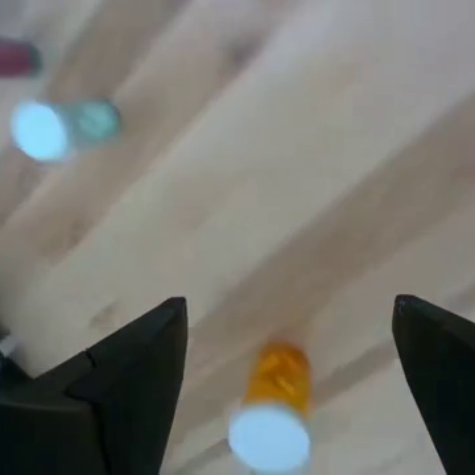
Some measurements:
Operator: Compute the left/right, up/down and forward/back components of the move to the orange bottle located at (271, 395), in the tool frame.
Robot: right 0.1 cm, down 10.6 cm, forward 9.8 cm
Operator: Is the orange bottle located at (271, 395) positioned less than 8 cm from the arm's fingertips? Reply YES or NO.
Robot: NO
